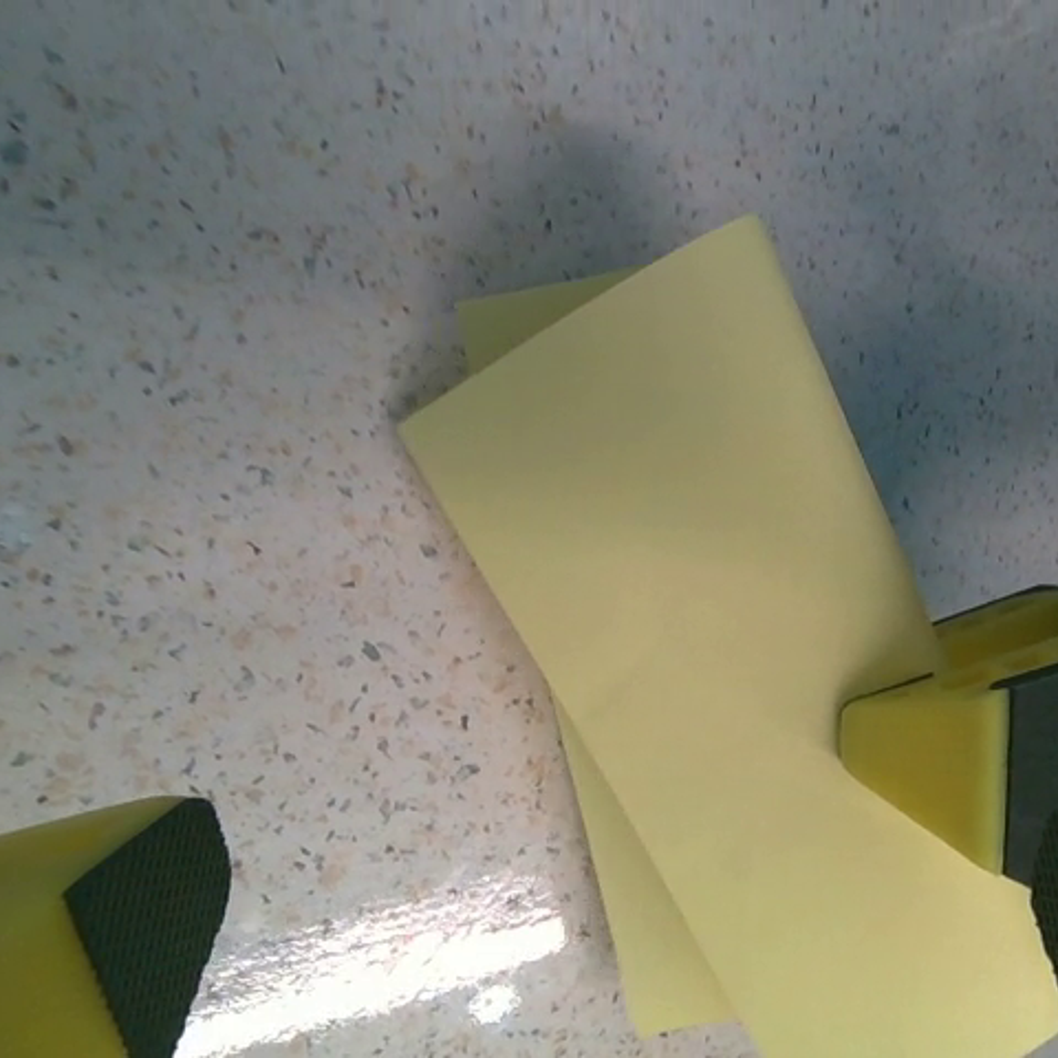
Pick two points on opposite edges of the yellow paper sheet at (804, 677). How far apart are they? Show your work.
True size ≈ 8.2 cm
Opposite edges: (611, 788), (923, 610)
Size in the image = √((923 - 611)² + (788 - 610)²) = 359 px
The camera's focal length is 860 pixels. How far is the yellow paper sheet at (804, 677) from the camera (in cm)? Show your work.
Depth = focal length · true size / size in the image = 860 · 8.2 / 359 = 19.6 cm
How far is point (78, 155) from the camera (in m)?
0.163
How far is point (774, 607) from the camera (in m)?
0.188
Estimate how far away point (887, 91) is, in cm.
29.3
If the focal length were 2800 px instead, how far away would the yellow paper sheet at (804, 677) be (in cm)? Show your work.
Depth = focal length · true size / size in the image = 2800 · 8.2 / 359 = 64.0 cm
